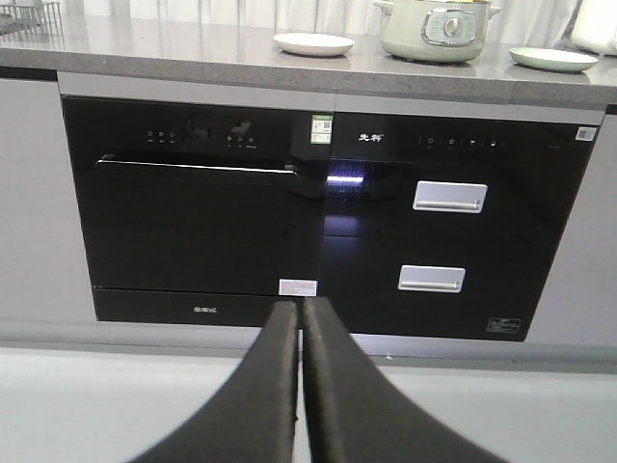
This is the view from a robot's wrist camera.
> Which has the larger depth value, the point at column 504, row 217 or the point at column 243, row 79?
The point at column 504, row 217.
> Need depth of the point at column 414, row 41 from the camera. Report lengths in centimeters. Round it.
Approximately 114 cm.
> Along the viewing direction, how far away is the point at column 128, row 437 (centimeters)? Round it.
Approximately 112 cm.
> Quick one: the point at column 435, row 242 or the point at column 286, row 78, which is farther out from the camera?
The point at column 435, row 242.
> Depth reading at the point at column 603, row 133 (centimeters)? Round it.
Approximately 112 cm.
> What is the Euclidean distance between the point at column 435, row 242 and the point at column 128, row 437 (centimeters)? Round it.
Approximately 86 cm.
